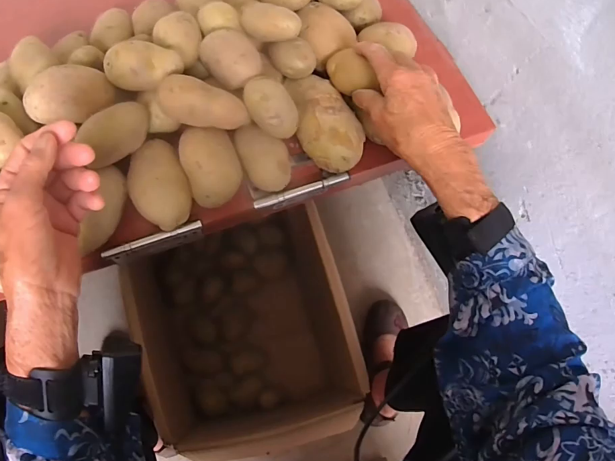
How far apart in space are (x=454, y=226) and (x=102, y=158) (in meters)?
0.299

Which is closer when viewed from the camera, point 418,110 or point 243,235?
point 418,110

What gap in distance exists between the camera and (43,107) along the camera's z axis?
31.3 centimetres

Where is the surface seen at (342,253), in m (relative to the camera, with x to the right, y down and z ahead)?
(0.072, 0.047, 0.840)

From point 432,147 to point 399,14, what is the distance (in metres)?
0.315

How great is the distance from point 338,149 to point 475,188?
0.454ft

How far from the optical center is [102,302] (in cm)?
68.9

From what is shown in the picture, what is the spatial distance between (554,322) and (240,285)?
0.567m

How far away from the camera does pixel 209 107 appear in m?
0.339

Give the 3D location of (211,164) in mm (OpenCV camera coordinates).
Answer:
(-83, -57, 347)

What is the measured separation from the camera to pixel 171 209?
1.165 ft

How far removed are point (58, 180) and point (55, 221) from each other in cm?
3.0

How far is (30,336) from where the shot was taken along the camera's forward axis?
198mm

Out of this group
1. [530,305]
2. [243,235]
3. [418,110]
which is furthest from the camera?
[243,235]

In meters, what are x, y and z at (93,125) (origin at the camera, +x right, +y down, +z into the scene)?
(-0.181, -0.087, 0.308)

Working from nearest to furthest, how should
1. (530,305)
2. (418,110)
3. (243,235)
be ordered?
1. (530,305)
2. (418,110)
3. (243,235)

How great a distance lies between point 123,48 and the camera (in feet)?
1.048

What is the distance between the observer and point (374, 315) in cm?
76.8

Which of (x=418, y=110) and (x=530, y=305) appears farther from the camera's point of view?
(x=418, y=110)

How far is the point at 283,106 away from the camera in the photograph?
14.27 inches

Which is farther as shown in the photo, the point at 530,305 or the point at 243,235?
the point at 243,235

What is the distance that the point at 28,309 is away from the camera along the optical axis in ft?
0.641

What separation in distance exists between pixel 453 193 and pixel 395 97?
0.092 m
